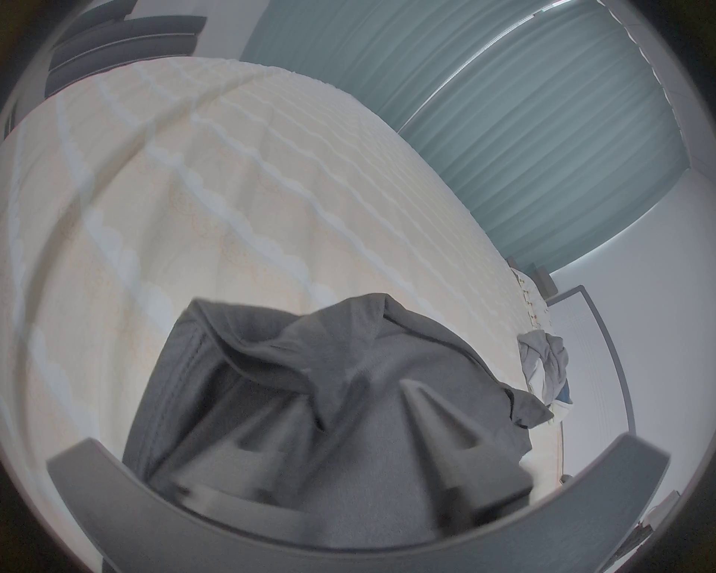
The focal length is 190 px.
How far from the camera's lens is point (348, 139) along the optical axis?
0.327 metres

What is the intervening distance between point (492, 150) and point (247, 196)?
1499 mm

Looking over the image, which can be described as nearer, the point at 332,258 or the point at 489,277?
the point at 332,258

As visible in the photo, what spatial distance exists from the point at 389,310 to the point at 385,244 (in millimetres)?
97

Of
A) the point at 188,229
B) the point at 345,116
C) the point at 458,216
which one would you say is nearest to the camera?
the point at 188,229

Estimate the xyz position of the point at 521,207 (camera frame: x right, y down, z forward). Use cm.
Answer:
(119.0, -56.9, 107.6)

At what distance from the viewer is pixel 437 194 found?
575mm

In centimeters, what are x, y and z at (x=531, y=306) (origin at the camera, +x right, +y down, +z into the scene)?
(100.9, 11.8, 87.4)

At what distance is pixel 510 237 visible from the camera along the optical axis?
1.249m

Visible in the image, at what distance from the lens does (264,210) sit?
0.136 m

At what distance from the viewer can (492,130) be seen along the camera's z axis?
0.852 meters

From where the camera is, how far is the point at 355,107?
2.021 ft

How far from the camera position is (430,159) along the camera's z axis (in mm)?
1132

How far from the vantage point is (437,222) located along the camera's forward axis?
399 mm

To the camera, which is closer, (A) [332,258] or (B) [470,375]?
(A) [332,258]

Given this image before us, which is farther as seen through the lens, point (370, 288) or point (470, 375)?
point (470, 375)

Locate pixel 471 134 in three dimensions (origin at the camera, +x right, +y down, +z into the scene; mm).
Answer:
(736, -971, 926)

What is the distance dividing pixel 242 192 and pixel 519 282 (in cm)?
146.1

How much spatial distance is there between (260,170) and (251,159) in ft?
0.061

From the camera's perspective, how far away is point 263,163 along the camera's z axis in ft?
0.516

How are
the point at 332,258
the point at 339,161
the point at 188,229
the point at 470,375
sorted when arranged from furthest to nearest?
the point at 339,161 > the point at 470,375 > the point at 332,258 > the point at 188,229

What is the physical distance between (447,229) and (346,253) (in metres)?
0.356

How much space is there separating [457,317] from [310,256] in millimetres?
215
